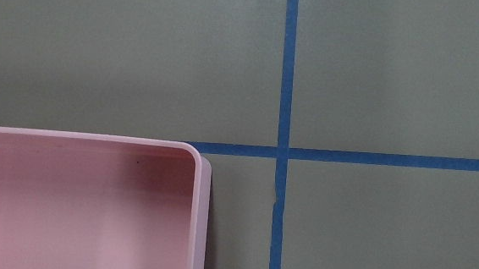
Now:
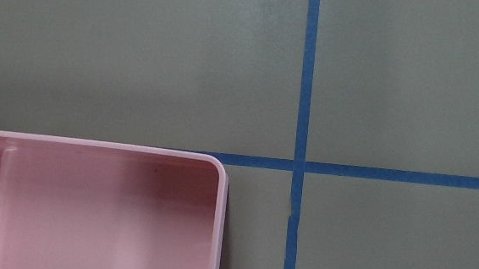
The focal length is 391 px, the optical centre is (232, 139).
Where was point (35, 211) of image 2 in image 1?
[17, 207]
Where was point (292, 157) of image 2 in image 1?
[275, 144]
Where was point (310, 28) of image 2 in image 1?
[290, 12]
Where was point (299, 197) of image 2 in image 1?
[284, 184]
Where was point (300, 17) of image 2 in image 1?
[280, 1]
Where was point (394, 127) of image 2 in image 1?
[378, 110]
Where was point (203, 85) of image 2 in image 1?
[184, 73]
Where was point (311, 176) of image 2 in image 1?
[295, 162]
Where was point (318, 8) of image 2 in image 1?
out of view
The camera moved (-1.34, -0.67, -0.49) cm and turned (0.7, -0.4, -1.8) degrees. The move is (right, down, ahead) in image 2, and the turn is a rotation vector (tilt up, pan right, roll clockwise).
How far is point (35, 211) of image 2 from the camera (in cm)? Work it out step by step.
Same point in image 1: (17, 207)
Lens distortion: small
Without the rotation = (17, 207) rotated by (-0.7, 0.4, 1.8) degrees = (18, 205)
Shift in x = 18 − 35 = -17 px
Pixels from centre = 18 − 232 = -214 px
Depth = (focal length × move right − pixels from centre × move ahead) / shift = (391 × (-1.34) − (-214) × (-0.49)) / (-17) = (-523.94 − 104.86) / (-17) = -628.8 / (-17) = 37.0 cm
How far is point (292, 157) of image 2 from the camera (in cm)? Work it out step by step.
Same point in image 1: (275, 144)
Lens distortion: small
Without the rotation = (275, 144) rotated by (-0.7, 0.4, 1.8) degrees = (278, 150)
Shift in x = 278 − 292 = -14 px
Pixels from centre = 278 − 232 = 46 px
Depth = (focal length × move right − pixels from centre × move ahead) / shift = (391 × (-1.34) − 46 × (-0.49)) / (-14) = (-523.94 − (-22.54)) / (-14) = -501.4 / (-14) = 35.8 cm
